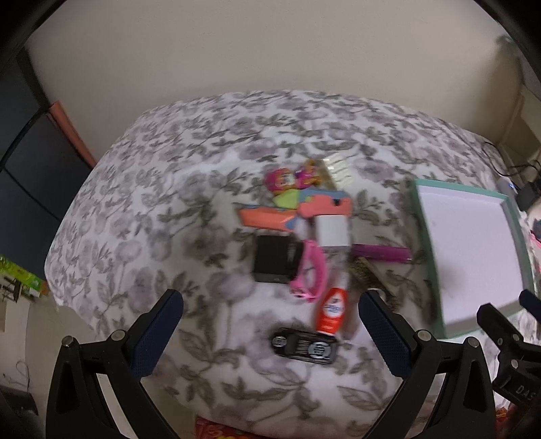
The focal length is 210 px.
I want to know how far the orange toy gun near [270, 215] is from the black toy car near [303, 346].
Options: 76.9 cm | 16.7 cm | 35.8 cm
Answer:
16.7 cm
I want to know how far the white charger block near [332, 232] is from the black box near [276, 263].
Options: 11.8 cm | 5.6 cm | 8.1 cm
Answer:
8.1 cm
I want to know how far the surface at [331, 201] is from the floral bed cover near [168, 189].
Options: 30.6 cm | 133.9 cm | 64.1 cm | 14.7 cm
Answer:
30.6 cm
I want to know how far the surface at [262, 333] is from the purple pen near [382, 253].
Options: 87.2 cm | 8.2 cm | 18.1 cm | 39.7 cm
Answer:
18.1 cm
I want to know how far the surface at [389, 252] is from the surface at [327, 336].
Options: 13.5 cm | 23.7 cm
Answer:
13.5 cm
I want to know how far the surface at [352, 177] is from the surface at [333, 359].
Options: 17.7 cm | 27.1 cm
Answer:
27.1 cm
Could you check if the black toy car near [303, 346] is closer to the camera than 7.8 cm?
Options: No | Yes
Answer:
No
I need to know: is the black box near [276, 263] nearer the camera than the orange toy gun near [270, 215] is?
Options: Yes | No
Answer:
Yes
